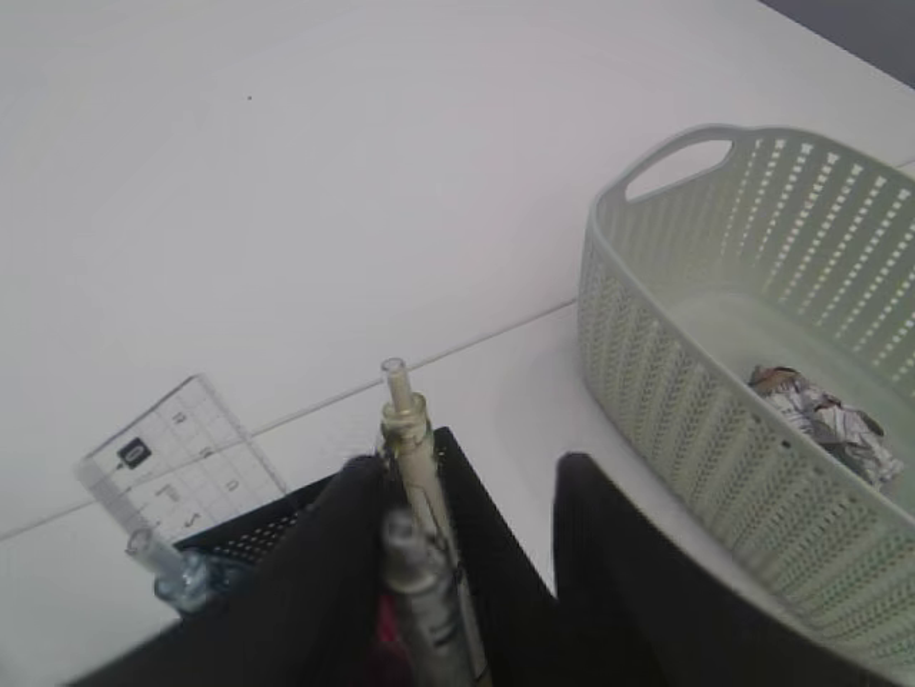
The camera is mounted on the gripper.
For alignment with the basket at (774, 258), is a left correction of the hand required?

nope

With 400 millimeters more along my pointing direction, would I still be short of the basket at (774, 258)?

nope

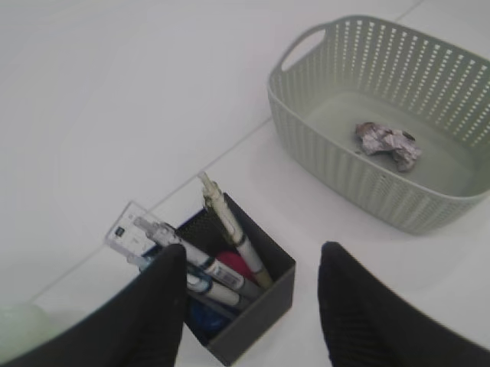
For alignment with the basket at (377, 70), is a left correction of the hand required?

nope

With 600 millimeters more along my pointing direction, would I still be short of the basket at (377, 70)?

nope

